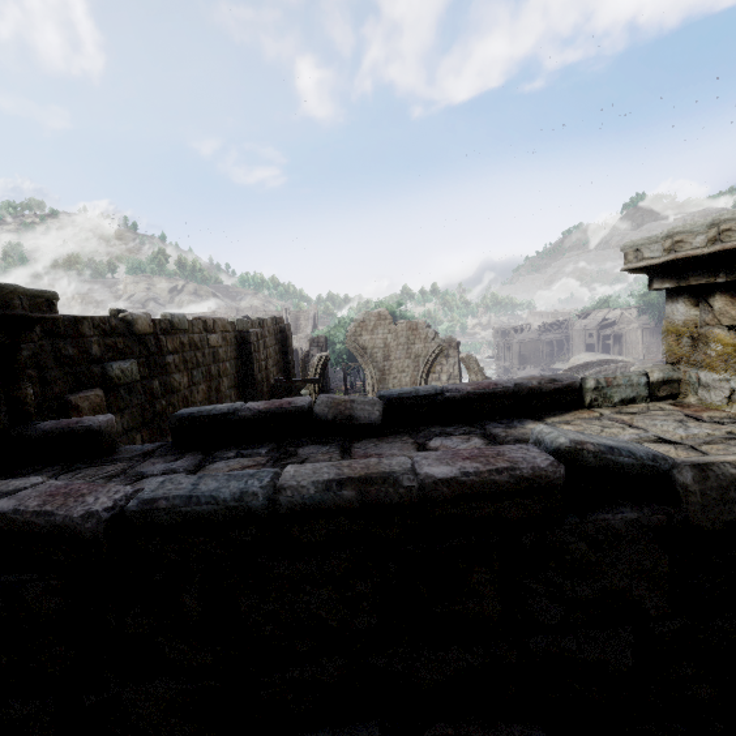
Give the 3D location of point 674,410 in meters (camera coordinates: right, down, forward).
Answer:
(2.34, 0.32, 3.13)

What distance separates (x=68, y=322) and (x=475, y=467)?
671 centimetres

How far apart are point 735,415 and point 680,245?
4.10ft

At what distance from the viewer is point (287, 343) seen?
62.7 feet

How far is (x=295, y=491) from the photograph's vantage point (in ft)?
5.19

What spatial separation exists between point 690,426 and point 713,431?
0.15 metres

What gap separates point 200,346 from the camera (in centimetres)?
1042

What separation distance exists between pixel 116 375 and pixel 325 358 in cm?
1673

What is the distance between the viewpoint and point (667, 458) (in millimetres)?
1782

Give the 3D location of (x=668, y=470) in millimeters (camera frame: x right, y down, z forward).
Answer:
(1292, 439, 1754)

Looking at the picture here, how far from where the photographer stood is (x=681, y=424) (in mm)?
2764

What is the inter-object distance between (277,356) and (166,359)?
939cm

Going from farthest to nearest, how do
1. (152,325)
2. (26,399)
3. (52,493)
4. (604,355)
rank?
(604,355), (152,325), (26,399), (52,493)

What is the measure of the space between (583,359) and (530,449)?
7314 centimetres

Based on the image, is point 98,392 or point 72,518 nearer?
point 72,518

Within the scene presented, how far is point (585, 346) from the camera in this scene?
256ft

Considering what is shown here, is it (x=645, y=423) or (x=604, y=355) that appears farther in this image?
(x=604, y=355)

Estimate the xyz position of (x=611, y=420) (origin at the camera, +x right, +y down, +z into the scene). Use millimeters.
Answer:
(1780, 386, 3004)

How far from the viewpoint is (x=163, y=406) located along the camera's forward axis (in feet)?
28.0

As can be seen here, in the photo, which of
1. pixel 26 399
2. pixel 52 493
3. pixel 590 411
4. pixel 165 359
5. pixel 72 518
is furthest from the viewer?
pixel 165 359

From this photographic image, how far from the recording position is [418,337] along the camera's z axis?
2338 cm

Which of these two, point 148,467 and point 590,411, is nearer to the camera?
point 148,467

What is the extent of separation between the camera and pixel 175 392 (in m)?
9.05
